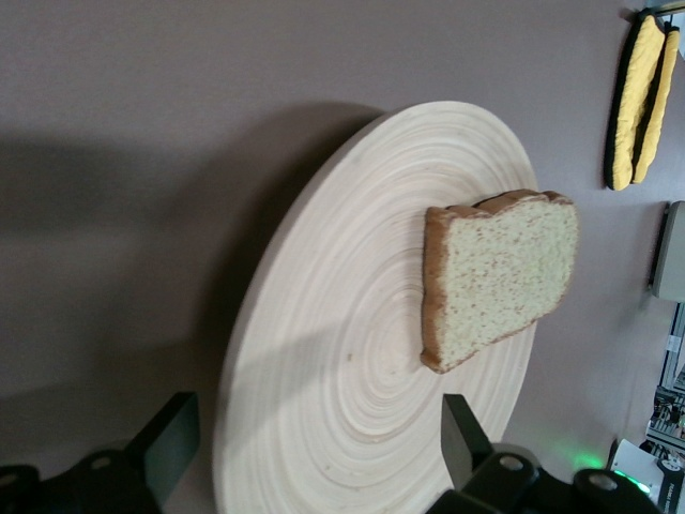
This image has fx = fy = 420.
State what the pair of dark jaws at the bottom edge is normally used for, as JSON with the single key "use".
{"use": "gripping and picking up objects"}
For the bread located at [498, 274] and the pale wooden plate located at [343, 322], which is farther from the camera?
bread
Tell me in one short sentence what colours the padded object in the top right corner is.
The padded object is yellow and black.
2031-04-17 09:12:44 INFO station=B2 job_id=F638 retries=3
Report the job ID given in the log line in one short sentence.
The job ID is F638.
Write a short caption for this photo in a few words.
Slice of bread on a wooden plate
